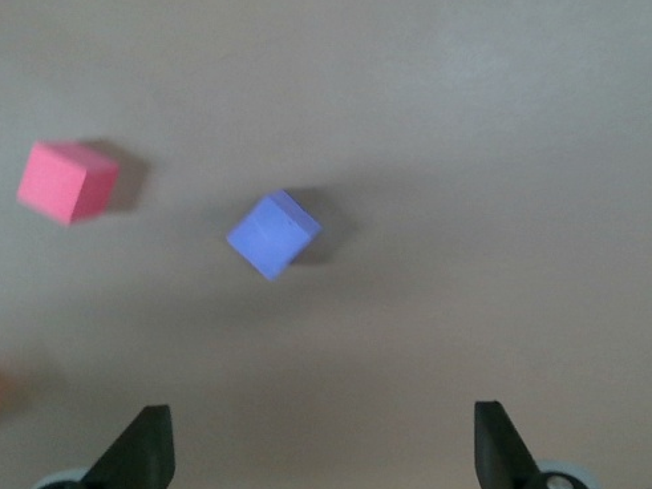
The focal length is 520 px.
- So how far away from us is point (437, 347) in this picture?
- Point (437, 347) sits 545 millimeters from the camera.
- Quick one: point (98, 57) or point (21, 436), which is farther out from the camera?
- Out of point (21, 436) and point (98, 57), the one further from the camera is point (21, 436).
- What's the camera depth reading for point (462, 339)?
- The range from the camera to point (462, 339) is 538 millimeters.
- the depth at point (436, 346)?
- The range from the camera to point (436, 346) is 545 millimeters.
- camera to point (223, 97) distance pls
- From the viewpoint of this photo, point (223, 97) is 520 millimeters away.
- Q: distance between point (367, 92) and point (437, 347)?
- distance from point (367, 92) to point (437, 347) is roughly 274 millimeters
- What is the distance between the camera and point (367, 92)?
- From the viewpoint of this photo, point (367, 92) is 493 millimeters away.
